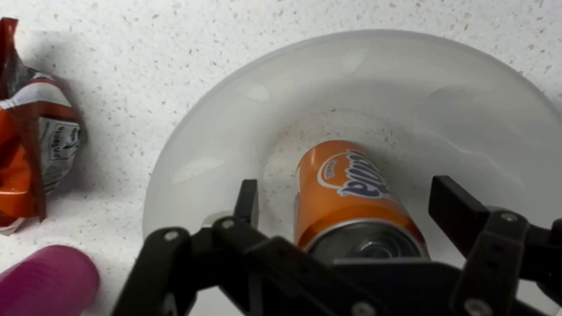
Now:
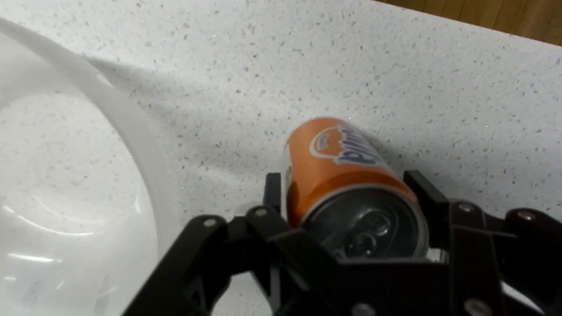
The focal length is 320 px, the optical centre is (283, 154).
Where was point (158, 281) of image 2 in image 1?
on the gripper
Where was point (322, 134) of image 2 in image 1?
moved
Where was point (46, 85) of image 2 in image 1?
[324, 106]
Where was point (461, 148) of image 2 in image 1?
out of view
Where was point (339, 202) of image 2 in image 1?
moved
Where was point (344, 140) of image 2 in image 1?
moved
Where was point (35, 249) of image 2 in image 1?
hidden
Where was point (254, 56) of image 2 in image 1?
[541, 31]
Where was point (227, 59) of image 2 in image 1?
[510, 41]
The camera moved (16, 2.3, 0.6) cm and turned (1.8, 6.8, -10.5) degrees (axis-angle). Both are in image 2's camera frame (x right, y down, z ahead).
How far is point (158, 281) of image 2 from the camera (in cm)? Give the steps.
In image 1: it moves with the camera, so can't triangulate
Depth ~ 8.6 cm
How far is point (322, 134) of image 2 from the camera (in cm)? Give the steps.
In image 1: it moved, so can't triangulate
Depth ~ 18.7 cm
